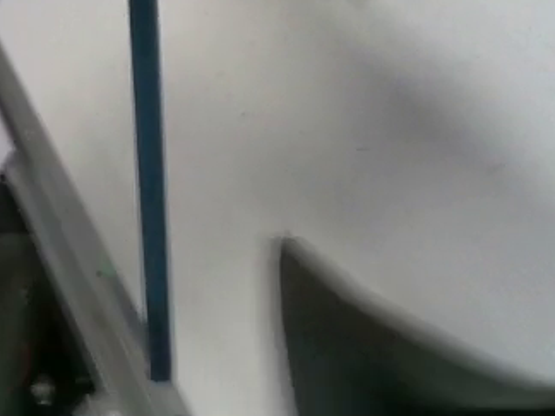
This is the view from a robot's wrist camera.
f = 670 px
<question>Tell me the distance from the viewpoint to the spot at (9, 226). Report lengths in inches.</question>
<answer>The z-distance from the camera to the spot at (9, 226) is 19.8 inches.</answer>
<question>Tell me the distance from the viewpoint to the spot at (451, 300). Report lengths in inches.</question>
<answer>The z-distance from the camera to the spot at (451, 300) is 11.5 inches.</answer>
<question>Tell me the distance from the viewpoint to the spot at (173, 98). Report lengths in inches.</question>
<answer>The z-distance from the camera to the spot at (173, 98) is 16.4 inches.</answer>
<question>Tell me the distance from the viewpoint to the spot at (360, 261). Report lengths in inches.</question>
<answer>The z-distance from the camera to the spot at (360, 261) is 12.7 inches.</answer>
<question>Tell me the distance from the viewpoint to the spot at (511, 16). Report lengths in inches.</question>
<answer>The z-distance from the camera to the spot at (511, 16) is 11.6 inches.</answer>
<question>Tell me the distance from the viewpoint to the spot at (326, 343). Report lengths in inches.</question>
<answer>The z-distance from the camera to the spot at (326, 343) is 3.9 inches.</answer>
